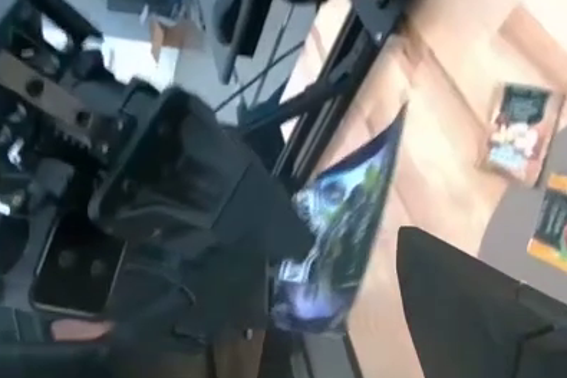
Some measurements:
[request] Along the approach direction, how far is the sachet at (339, 229) past the fingertips?
[a] 3.7 centimetres
[b] 6.4 centimetres
[reply] [a]
[request] Looking at the image, how far left or right of the fingertips is the sachet at (339, 229)?
[reply] right 0.4 centimetres
